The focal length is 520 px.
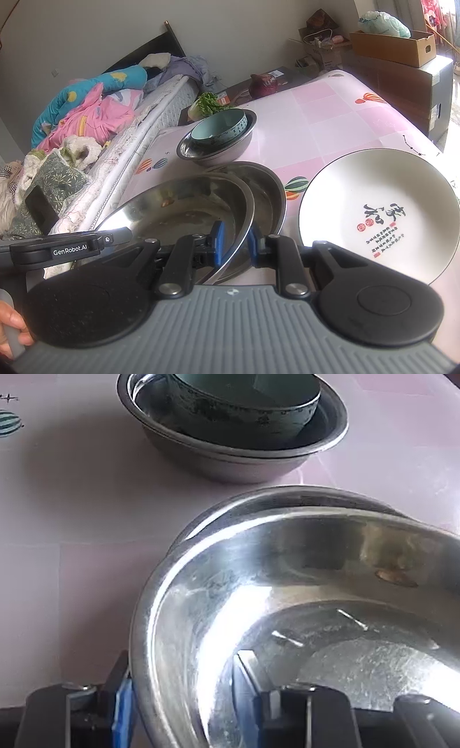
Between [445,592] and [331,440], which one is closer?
[445,592]

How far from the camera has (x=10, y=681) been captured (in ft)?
0.764

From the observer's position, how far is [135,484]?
0.349m

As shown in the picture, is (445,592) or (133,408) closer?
(445,592)

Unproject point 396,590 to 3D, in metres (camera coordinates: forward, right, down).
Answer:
(0.207, 0.068, 0.012)

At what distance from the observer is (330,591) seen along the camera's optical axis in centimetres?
20.2

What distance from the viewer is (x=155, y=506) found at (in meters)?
0.337

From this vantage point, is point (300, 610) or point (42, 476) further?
point (42, 476)

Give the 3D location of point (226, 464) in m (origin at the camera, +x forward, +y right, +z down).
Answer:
(0.333, -0.002, -0.062)

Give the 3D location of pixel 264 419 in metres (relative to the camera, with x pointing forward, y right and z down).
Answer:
(0.336, 0.024, -0.093)

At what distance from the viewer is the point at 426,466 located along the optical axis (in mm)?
434

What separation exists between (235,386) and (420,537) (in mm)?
250

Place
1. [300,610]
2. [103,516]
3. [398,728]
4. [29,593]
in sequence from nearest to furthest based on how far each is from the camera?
[398,728]
[300,610]
[29,593]
[103,516]

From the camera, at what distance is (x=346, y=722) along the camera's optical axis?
0.088 meters

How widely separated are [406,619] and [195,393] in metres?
0.212

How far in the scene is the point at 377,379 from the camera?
0.540 meters

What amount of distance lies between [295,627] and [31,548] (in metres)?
0.180

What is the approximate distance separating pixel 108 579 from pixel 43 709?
203 mm

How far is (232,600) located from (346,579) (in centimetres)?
5.1

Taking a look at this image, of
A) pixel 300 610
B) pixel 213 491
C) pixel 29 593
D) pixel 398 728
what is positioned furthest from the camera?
pixel 213 491

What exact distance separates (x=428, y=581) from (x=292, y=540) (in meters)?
0.062

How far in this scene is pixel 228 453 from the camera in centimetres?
31.7

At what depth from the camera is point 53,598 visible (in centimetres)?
27.2
